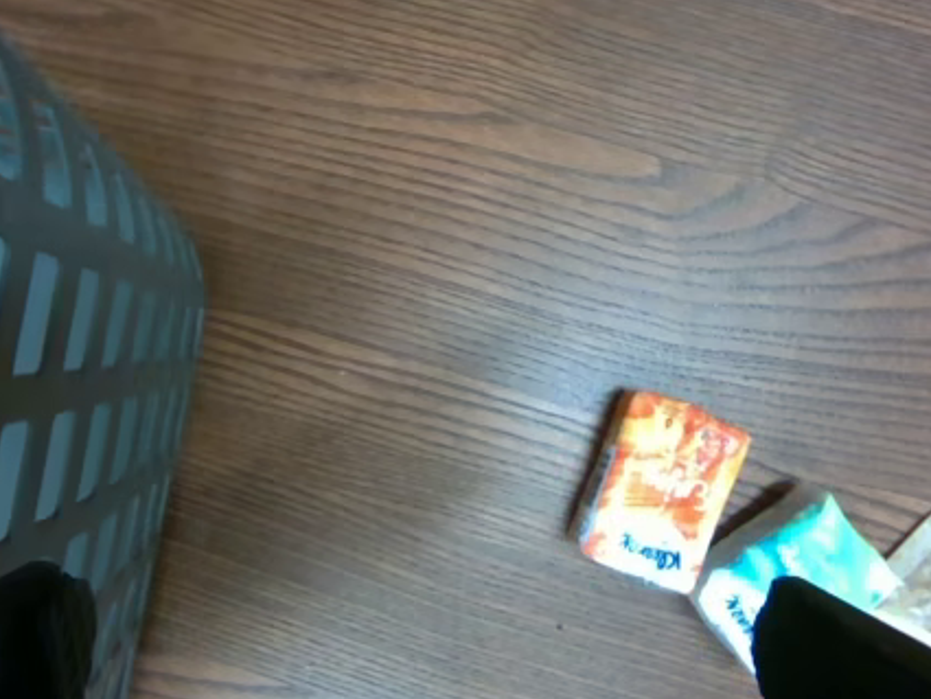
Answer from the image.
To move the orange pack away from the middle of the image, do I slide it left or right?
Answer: Right
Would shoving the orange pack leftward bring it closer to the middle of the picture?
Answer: Yes
